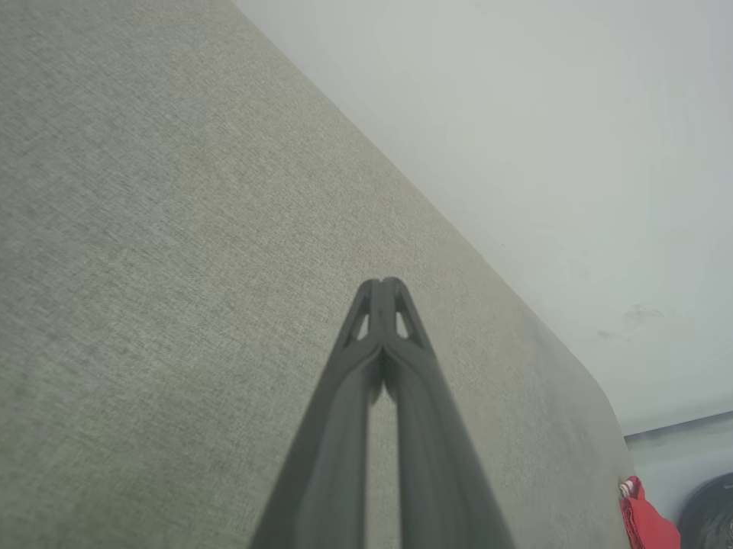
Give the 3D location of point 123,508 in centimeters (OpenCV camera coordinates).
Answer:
(-9.0, 8.7, 14.5)

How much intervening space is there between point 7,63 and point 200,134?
92 mm

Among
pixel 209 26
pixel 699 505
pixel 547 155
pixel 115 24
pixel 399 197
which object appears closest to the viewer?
pixel 115 24

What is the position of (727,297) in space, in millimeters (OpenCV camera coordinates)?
(759, 51, 707)

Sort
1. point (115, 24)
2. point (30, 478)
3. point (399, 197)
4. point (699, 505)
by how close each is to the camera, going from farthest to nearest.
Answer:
point (699, 505) → point (399, 197) → point (115, 24) → point (30, 478)

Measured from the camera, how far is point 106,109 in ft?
0.670

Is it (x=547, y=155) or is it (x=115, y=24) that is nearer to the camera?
(x=115, y=24)

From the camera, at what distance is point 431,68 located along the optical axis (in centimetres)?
54.1

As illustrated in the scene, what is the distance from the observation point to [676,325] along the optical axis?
0.780 m

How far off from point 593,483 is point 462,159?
1.634 ft

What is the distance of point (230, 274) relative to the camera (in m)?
0.210

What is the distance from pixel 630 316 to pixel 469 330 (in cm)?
65.0

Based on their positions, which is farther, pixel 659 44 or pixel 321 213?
pixel 659 44

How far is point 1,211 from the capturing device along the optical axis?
0.503ft

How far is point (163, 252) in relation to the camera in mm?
191

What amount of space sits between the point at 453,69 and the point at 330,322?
471 mm

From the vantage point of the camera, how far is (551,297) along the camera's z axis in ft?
2.588

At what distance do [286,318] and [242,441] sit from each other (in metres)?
0.069

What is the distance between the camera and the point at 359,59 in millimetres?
552

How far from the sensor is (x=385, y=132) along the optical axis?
0.617 m

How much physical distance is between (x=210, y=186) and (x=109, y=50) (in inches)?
3.99

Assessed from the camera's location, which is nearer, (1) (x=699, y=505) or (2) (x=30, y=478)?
(2) (x=30, y=478)

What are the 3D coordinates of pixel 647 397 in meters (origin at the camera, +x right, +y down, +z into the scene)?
(0.770, 0.342, 0.960)
